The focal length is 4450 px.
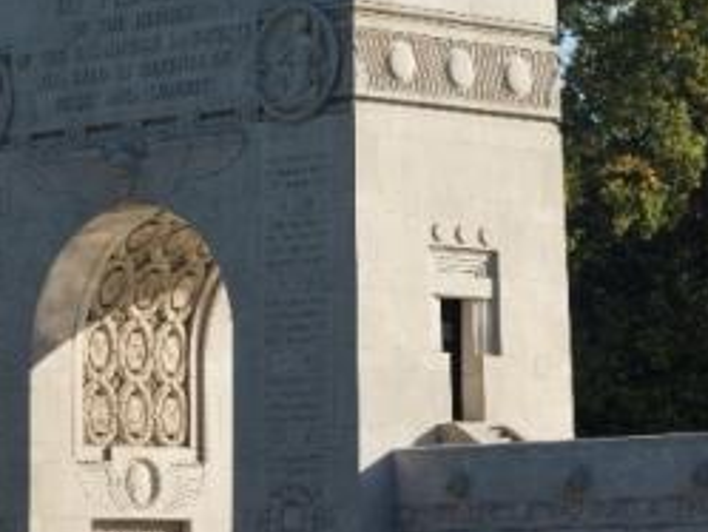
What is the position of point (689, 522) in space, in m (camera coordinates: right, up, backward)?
(4.40, -3.35, -58.28)

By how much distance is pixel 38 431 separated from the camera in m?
65.5

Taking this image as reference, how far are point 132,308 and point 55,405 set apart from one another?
2458 mm

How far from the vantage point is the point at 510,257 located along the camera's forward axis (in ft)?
210

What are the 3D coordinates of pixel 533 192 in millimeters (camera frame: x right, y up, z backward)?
(2596, 1071, -64541)

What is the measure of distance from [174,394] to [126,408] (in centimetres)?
129

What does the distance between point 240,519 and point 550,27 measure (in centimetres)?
864

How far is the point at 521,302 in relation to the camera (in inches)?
2530

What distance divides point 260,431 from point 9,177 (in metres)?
6.30

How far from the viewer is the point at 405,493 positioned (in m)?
62.0

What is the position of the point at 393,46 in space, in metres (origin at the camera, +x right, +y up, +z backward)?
(0.56, 3.08, -62.63)

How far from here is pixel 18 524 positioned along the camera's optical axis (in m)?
65.4

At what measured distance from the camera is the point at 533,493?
6012 cm

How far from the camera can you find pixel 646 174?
7975cm

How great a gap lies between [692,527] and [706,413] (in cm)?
2103

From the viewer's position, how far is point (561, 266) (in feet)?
213

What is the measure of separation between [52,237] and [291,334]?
15.7 ft

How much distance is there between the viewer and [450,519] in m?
61.3
